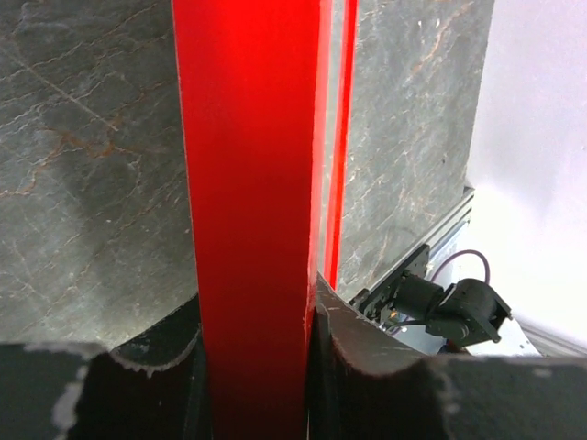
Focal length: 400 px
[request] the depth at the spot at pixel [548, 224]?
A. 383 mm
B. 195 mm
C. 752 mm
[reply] C
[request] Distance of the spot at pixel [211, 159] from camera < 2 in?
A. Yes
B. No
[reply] B
